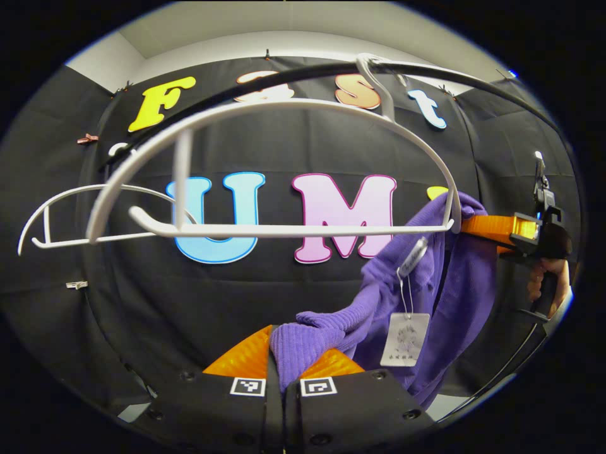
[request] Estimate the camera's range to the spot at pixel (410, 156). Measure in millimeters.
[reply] 650 millimeters
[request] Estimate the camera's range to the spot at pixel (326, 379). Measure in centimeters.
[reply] 6.6 centimeters
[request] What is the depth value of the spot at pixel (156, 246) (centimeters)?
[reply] 54.4 centimeters
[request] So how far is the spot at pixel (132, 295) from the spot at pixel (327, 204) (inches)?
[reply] 32.1 inches
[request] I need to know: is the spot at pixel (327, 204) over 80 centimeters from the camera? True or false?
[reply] false
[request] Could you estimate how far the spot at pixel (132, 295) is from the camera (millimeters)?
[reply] 523 millimeters
